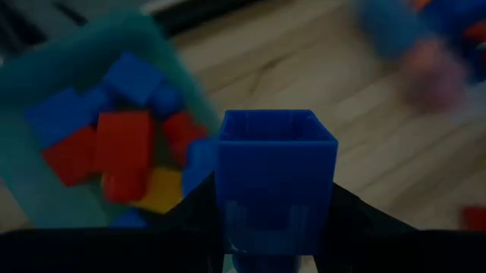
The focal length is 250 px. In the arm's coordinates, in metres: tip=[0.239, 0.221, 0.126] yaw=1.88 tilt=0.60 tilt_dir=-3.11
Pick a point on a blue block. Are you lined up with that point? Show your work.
Blue block: at (277, 178)
Spot straight below the gripper: (267, 181)
Gap right in the image ≈ -0.009 m, ignoring height (the point only appears right of the landing spot because of the viewpoint)
Gap up in the image ≈ -0.001 m
Image right, in the arm's axes = (cos(yaw), sin(yaw)) = (cos(1.88), sin(1.88)) = (-0.304, 0.953)
Image up, in the arm's axes = (-sin(yaw), cos(yaw)) = (-0.953, -0.304)
Move = gap right * image right + gap up * image up = -0.009 * (-0.304, 0.953) + (-0.001) * (-0.953, -0.304) = (0.004, -0.008) m
New position = tip + move = (0.239, 0.221) + (0.004, -0.008) = (0.243, 0.213) m
Length of the move = sqrt(0.004^2 + (-0.008)^2) = 0.009 m
Lined up (within 0.02 m)? 0.009 < 0.02, so yes
